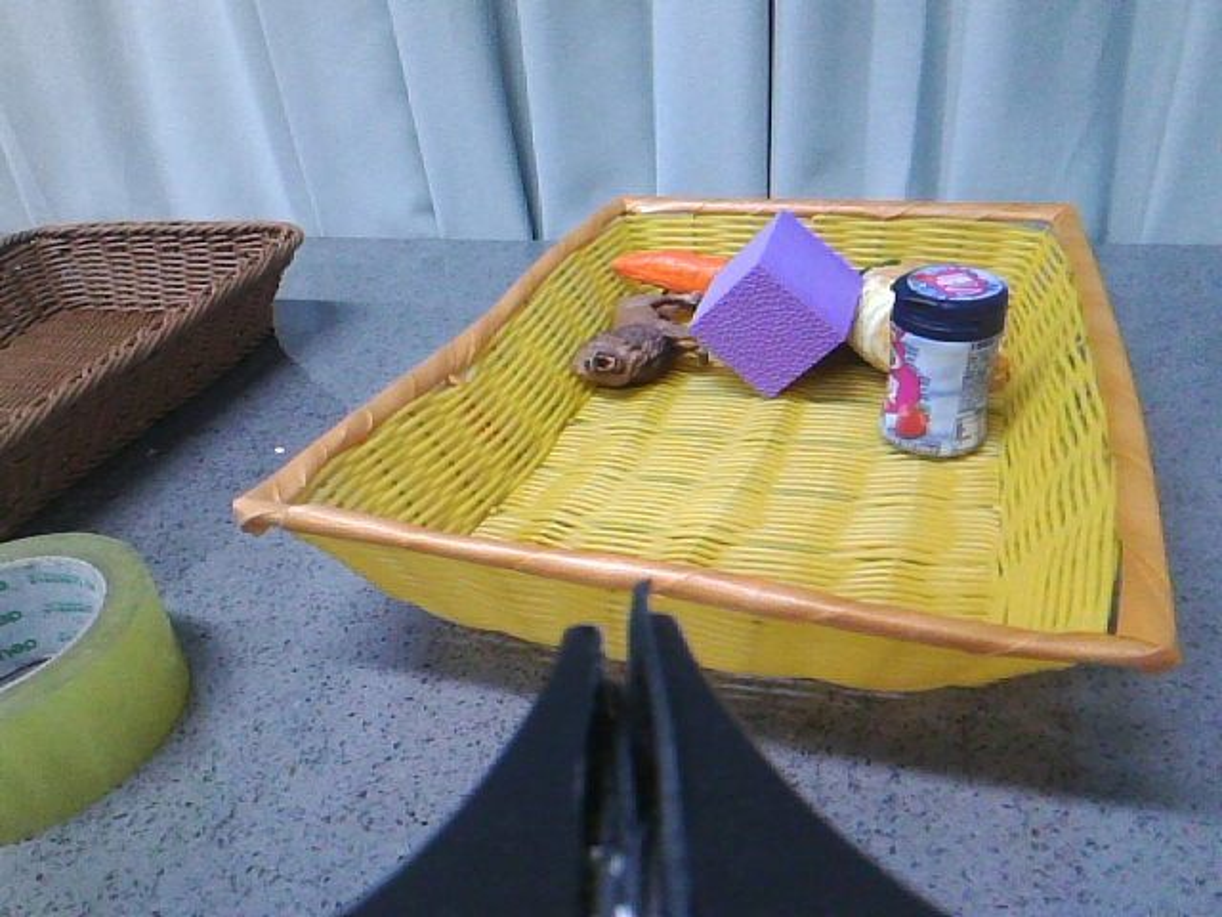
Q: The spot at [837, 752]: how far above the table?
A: 0.0 centimetres.
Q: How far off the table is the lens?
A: 25.7 centimetres.
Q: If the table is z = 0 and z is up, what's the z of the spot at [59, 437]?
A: 4.1 centimetres.
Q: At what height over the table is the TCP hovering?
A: 17.0 centimetres.
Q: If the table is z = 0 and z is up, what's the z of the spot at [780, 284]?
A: 7.9 centimetres.
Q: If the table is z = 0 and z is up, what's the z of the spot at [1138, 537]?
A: 7.0 centimetres.
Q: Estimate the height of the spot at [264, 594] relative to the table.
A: 0.0 centimetres.
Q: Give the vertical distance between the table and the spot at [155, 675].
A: 2.1 centimetres.
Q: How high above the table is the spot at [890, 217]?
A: 6.6 centimetres.
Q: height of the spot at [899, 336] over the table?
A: 6.7 centimetres.
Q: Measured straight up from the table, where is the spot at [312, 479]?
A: 7.3 centimetres.
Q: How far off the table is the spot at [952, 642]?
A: 7.0 centimetres.
